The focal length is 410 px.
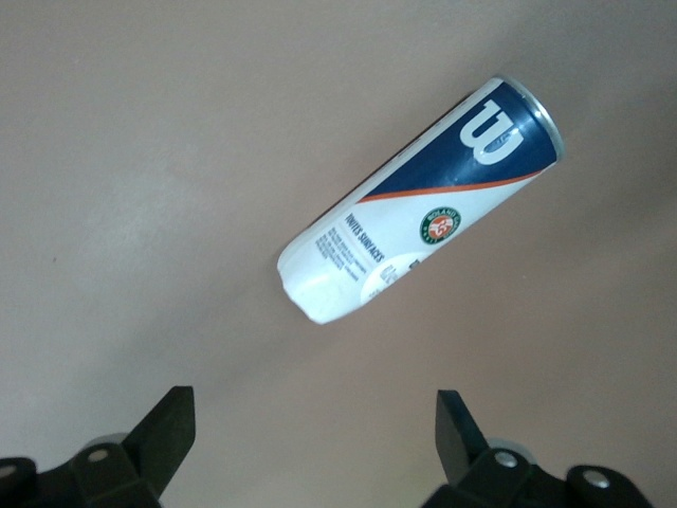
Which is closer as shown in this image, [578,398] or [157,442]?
[157,442]

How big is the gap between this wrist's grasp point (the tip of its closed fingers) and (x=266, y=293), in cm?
22.1

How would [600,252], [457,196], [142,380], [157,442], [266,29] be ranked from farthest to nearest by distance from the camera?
[142,380] → [600,252] → [266,29] → [457,196] → [157,442]

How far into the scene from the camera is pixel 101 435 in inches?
17.21

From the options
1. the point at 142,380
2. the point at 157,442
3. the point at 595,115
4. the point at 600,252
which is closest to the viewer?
the point at 157,442

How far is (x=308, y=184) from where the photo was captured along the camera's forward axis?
339mm

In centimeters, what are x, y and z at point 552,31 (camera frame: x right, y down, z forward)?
(15.4, -16.6, 29.7)

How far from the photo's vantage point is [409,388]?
414mm

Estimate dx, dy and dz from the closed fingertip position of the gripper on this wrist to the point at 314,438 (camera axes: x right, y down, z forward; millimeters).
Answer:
(-19, 131, 274)

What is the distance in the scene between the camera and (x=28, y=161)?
0.330 m

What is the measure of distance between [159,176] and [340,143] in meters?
0.151

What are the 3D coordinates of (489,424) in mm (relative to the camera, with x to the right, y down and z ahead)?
(156, 176, 432)

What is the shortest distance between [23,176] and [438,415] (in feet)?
1.222

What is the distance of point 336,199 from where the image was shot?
343mm

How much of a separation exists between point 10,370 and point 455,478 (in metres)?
0.467

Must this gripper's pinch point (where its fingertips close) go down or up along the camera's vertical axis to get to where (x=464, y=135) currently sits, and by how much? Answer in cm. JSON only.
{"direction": "up", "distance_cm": 14.1}

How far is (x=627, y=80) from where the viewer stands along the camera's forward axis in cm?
30.9

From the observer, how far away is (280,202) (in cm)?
34.4

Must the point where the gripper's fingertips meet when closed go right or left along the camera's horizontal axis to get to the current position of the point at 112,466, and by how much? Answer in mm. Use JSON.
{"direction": "left", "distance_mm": 46}

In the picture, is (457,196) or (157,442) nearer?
(157,442)

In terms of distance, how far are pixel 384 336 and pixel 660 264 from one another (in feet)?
0.840

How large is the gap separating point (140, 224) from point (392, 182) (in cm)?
22.1

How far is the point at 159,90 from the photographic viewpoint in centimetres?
31.1

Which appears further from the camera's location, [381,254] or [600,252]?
[600,252]

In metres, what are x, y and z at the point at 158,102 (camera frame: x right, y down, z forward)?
(-0.142, -0.121, 0.314)

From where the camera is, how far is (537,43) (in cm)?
30.0

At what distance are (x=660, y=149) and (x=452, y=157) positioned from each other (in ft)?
0.647
